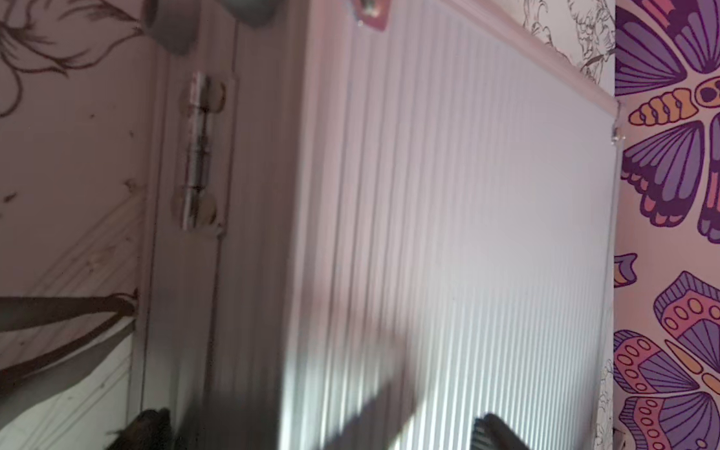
From the viewpoint of this photo, point (x=477, y=427) is 4.0 in away.
The depth of point (x=427, y=87) is 3.6 in.
The Euclidean distance from point (x=347, y=397) to point (x=32, y=318) measures 2.9 in.
